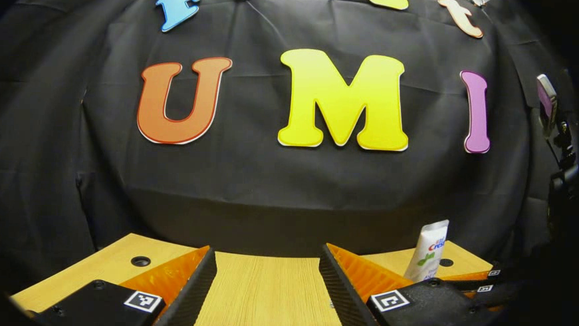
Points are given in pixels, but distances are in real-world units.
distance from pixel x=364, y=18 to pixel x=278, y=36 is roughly 12 inches
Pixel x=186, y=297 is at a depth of 3 inches.
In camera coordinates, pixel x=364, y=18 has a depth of 19 inches.
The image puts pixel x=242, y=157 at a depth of 18 inches.
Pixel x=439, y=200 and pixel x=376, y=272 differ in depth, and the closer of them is pixel x=376, y=272.
